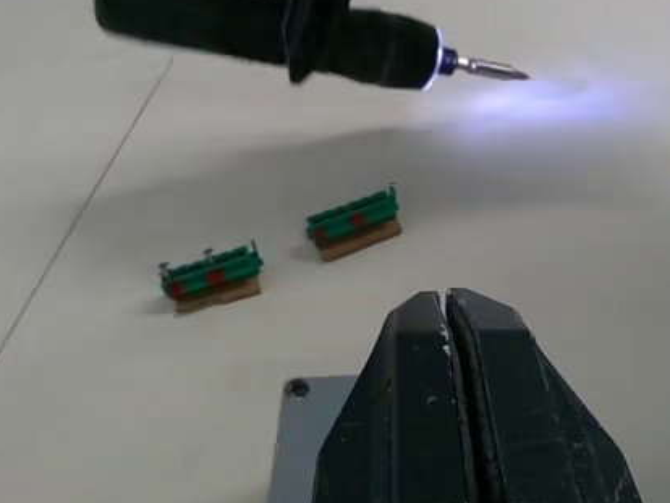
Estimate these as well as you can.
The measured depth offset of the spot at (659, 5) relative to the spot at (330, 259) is thirteen centimetres.
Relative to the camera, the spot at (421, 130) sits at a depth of thirty-five centimetres.
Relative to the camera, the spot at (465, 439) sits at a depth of six centimetres.
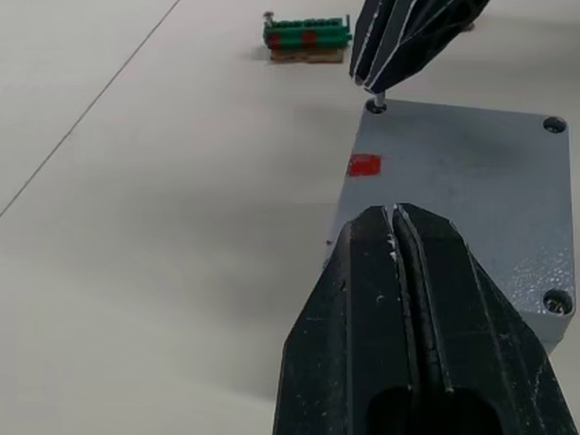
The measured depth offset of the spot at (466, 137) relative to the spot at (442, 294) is ten centimetres.
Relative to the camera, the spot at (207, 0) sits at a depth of thirty-four centimetres.
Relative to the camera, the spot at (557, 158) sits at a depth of sixteen centimetres.
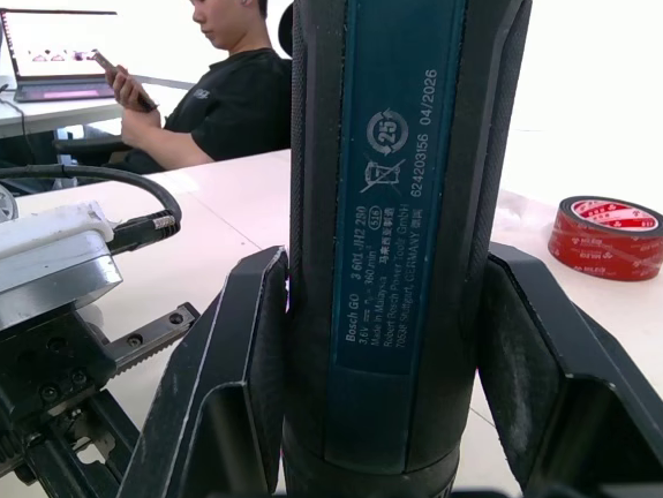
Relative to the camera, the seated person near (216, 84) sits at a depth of ninety centimetres.
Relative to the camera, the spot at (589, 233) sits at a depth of forty-four centimetres.
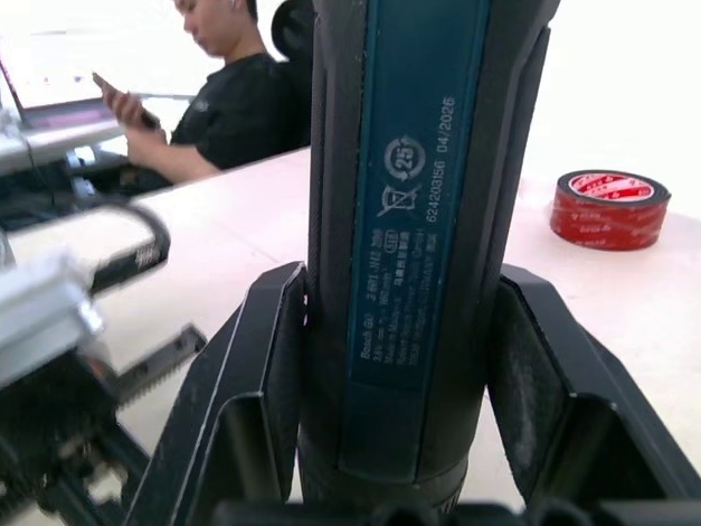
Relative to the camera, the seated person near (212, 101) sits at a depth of eighty-eight centimetres.
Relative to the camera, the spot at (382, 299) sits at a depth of seven centimetres.
